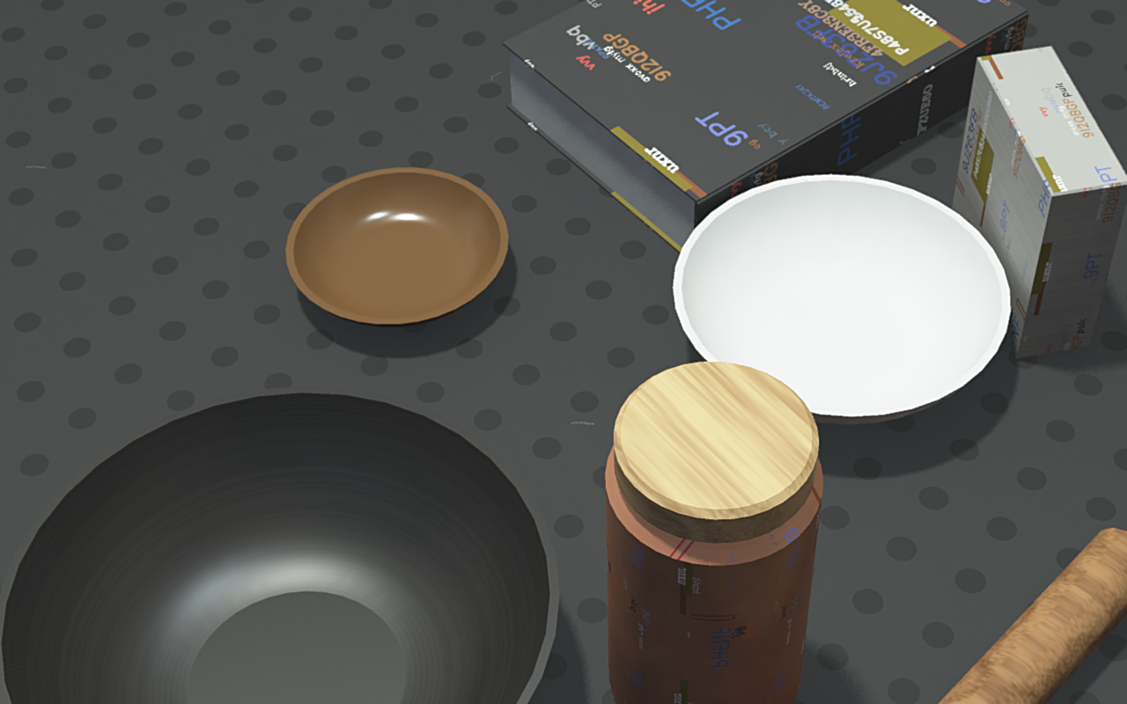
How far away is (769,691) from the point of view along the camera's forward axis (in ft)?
1.986

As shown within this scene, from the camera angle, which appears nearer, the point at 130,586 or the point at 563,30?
the point at 130,586

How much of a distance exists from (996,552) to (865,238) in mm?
148

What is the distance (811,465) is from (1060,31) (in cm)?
39.9

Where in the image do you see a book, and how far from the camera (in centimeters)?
(744,90), 79.4 centimeters

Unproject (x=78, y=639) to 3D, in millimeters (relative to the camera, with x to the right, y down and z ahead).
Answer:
(-159, 94, 637)

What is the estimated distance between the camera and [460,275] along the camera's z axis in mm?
771

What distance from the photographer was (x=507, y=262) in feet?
2.562

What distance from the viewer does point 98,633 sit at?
0.643 metres

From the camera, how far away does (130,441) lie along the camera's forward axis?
656 millimetres

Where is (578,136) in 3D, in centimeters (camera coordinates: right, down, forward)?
(0.6, -8.9, 80.8)

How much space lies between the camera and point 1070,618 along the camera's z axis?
2.065ft

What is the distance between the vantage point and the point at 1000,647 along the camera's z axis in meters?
0.626

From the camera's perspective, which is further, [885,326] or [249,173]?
[249,173]

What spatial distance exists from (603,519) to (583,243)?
0.140m

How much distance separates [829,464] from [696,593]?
163 millimetres

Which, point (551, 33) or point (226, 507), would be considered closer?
point (226, 507)

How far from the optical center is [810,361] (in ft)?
2.413
